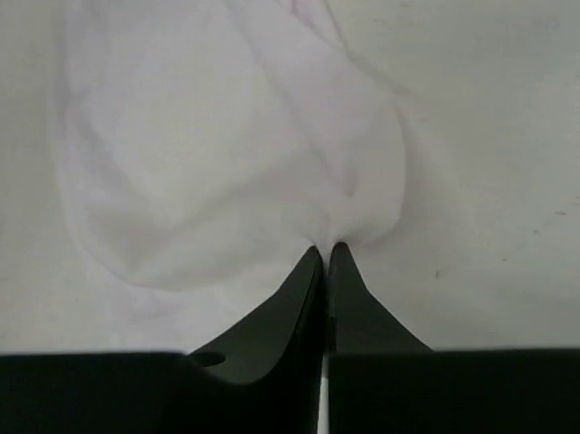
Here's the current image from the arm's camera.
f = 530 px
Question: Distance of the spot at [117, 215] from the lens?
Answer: 357 millimetres

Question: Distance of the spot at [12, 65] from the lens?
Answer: 440 millimetres

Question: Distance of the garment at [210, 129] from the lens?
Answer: 308 millimetres

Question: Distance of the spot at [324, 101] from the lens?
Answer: 262 millimetres

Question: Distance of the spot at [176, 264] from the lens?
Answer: 322 millimetres

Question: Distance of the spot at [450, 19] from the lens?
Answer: 224 millimetres

